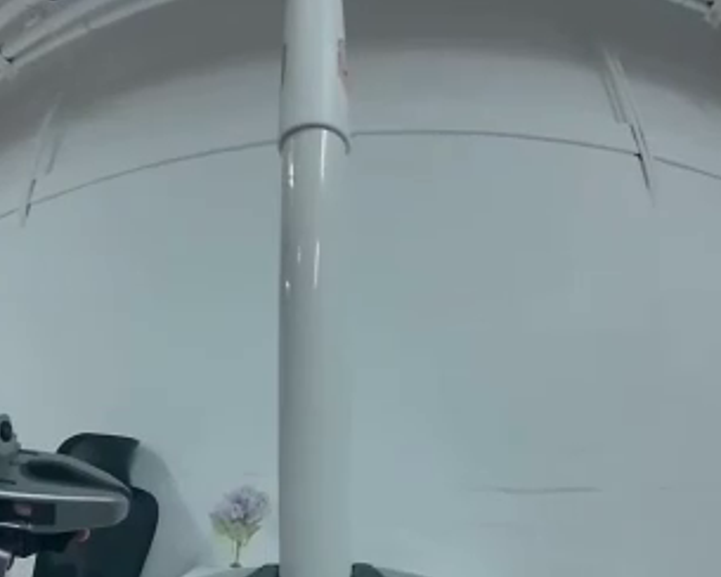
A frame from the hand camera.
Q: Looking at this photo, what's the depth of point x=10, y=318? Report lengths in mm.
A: about 1147 mm
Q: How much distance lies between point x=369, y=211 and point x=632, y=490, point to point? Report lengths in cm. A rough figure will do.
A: about 111 cm
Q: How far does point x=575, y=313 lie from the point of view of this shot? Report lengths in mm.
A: about 960 mm
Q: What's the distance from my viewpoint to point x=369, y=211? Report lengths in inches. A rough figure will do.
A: about 43 in
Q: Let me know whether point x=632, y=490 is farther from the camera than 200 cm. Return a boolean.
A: false
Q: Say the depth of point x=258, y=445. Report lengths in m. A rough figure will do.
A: about 0.91 m
